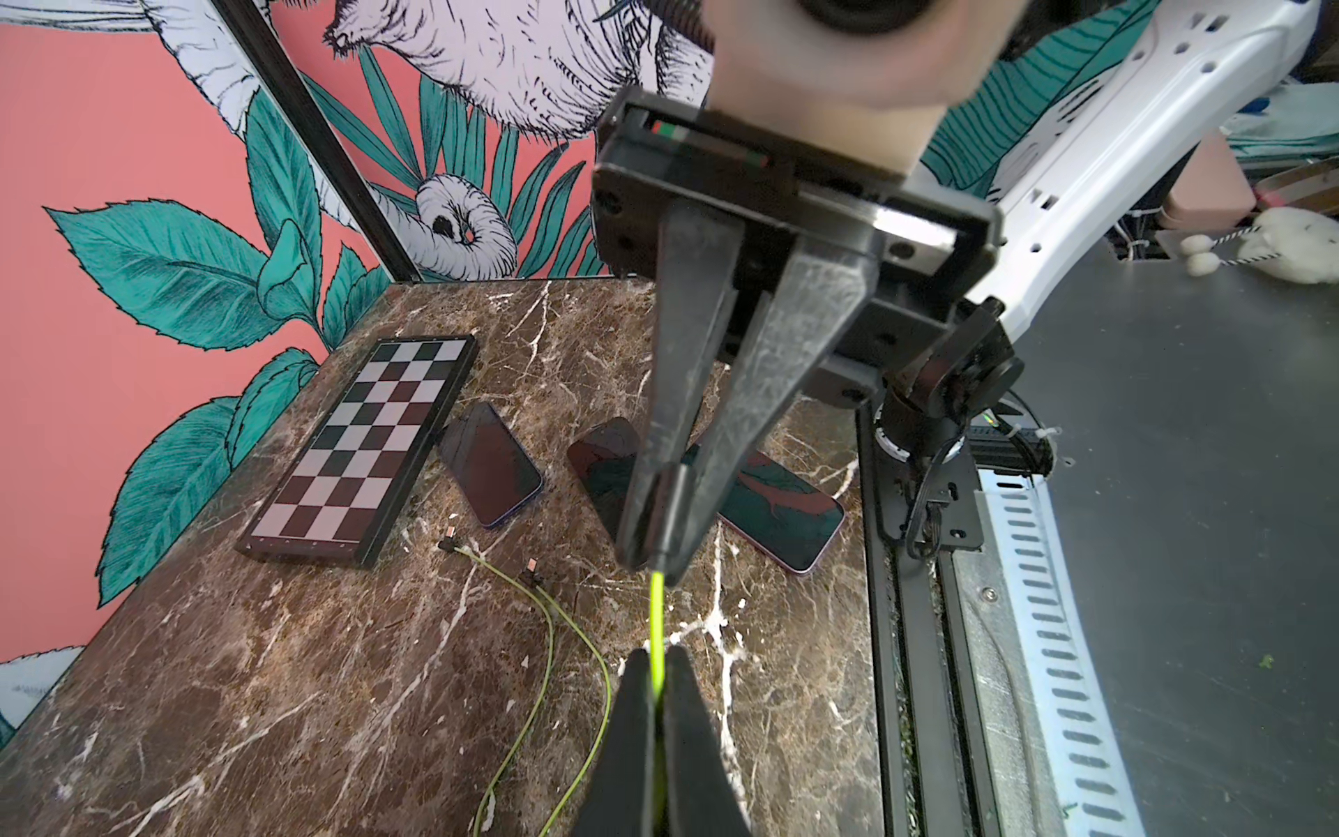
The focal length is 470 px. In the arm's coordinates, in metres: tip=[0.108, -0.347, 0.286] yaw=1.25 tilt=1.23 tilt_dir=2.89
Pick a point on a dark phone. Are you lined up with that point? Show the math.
Dark phone: at (499, 480)
Going straight down, the gripper lands at: (742, 808)
Offset right in the picture ~ -0.213 m
Offset up in the picture ~ 0.247 m
Picture right, in the arm's axes = (cos(yaw), sin(yaw)) = (cos(1.25), sin(1.25)) = (0.315, 0.949)
Picture up, in the arm's axes = (-sin(yaw), cos(yaw)) = (-0.949, 0.315)
Move = offset right * picture right + offset up * picture up = -0.213 * (0.315, 0.949) + 0.247 * (-0.949, 0.315) = (-0.301, -0.124) m
New position = tip + move = (0.108, -0.347) + (-0.301, -0.124) = (-0.193, -0.471) m
Distance to move = sqrt((-0.301)**2 + (-0.124)**2) = 0.326 m
Lined up (within 0.02 m)? 0.326 >= 0.02, so no
